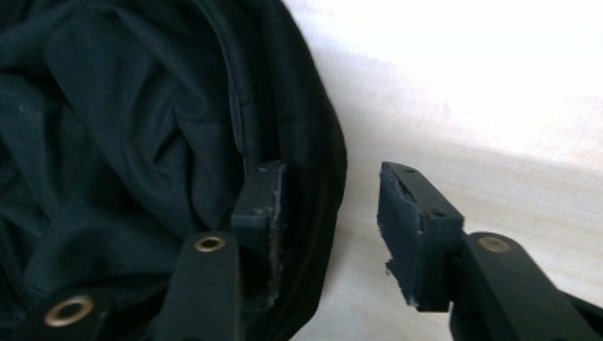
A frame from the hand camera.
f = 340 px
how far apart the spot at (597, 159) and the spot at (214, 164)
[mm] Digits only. 158
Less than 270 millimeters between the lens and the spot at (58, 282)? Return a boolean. true
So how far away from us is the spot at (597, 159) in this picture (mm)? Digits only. 142
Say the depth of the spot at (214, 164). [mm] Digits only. 130
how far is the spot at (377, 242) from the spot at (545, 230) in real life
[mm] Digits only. 72
